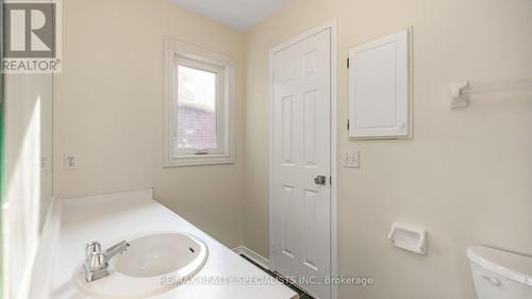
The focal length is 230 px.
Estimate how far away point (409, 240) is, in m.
1.248
